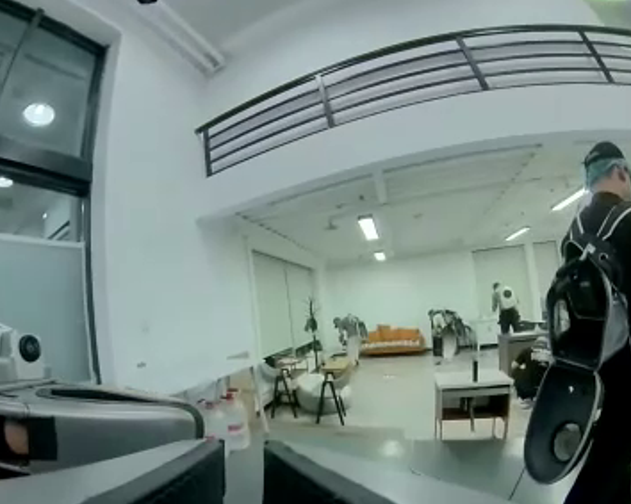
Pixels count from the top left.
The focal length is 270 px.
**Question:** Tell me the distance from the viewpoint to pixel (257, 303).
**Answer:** 3.96 m

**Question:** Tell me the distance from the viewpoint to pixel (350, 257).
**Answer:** 6.01 m

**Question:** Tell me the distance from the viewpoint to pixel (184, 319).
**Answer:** 2.42 m

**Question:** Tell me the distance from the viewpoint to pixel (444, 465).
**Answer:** 1.51 m

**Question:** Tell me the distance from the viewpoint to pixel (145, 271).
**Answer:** 2.08 m

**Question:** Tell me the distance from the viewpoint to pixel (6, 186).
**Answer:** 1.34 m

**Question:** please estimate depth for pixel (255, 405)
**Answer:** 2.45 m

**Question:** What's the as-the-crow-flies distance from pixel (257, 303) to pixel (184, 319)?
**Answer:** 1.60 m

